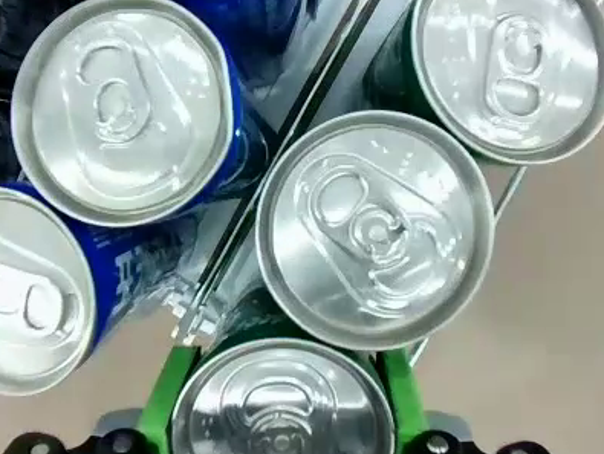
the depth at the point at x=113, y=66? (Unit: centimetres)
11.2 centimetres
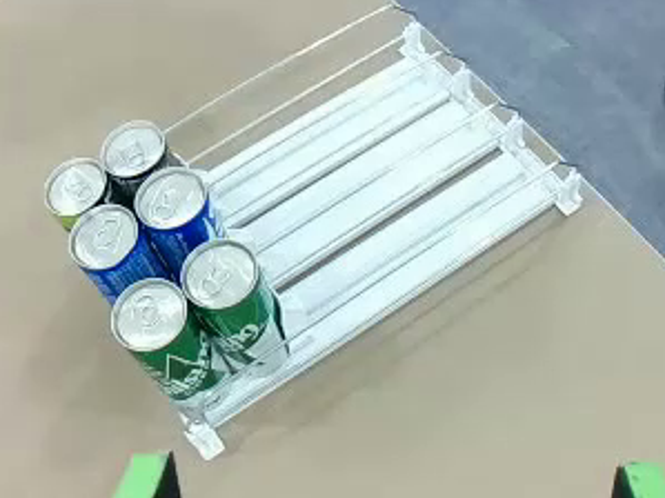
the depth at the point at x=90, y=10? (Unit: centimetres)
87.3 centimetres
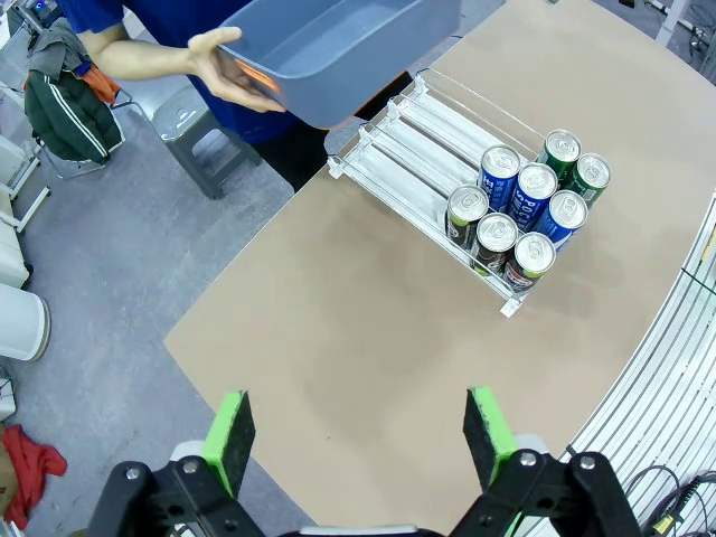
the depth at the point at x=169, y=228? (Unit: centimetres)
179.2 centimetres
